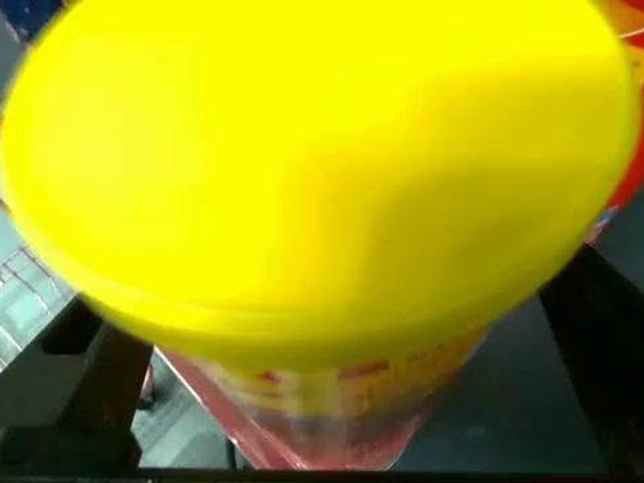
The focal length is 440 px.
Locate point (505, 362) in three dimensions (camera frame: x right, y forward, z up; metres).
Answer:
(0.098, 0.236, -0.065)

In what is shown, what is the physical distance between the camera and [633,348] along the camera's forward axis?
0.080m

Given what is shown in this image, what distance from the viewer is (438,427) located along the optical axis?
0.723 feet

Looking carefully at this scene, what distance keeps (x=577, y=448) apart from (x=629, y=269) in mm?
114

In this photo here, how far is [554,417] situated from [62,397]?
22.8cm

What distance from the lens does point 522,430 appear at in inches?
8.60

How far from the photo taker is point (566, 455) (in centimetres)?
21.2

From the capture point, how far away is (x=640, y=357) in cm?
7.8

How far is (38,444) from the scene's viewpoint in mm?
61

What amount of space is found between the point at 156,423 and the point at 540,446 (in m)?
1.179

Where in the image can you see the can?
(330, 242)

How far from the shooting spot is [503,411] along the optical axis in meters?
0.223

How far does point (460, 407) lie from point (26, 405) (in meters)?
0.206

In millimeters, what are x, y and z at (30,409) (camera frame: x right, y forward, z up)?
(-43, 65, -25)

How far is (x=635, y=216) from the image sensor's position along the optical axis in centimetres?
28.2

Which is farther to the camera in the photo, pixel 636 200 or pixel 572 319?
pixel 636 200
